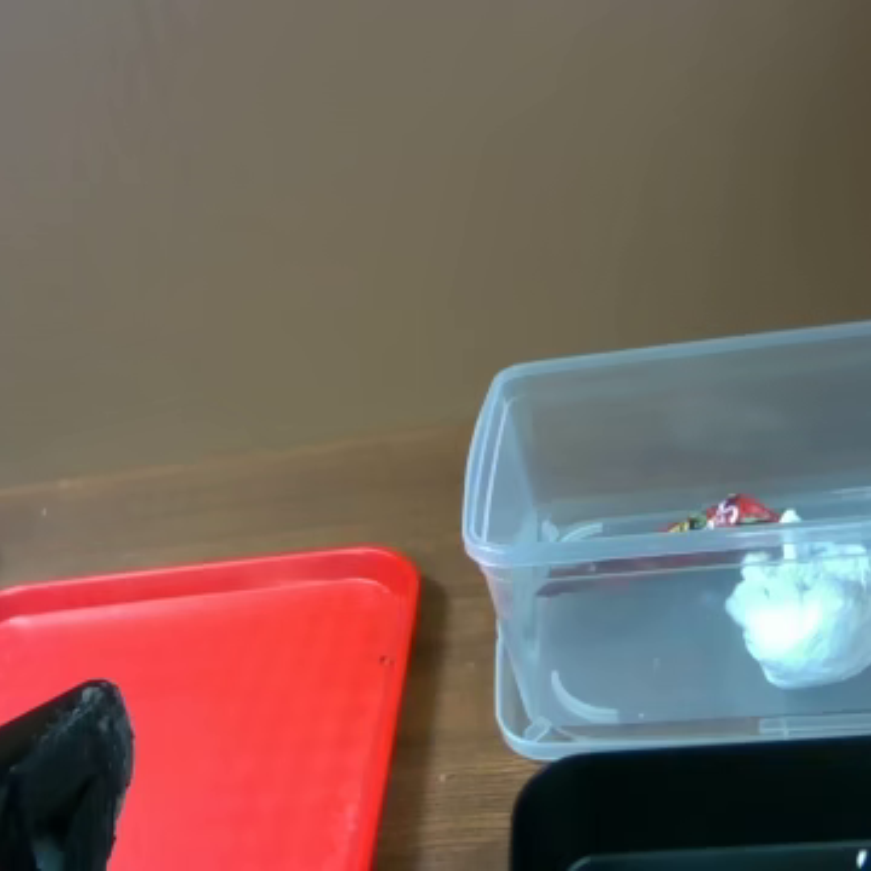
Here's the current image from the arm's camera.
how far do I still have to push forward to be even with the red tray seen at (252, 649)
About 25.7 cm
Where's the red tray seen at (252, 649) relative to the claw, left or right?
Left
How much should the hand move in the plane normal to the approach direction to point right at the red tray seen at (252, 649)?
13.6 cm to the left; 20.5 cm down
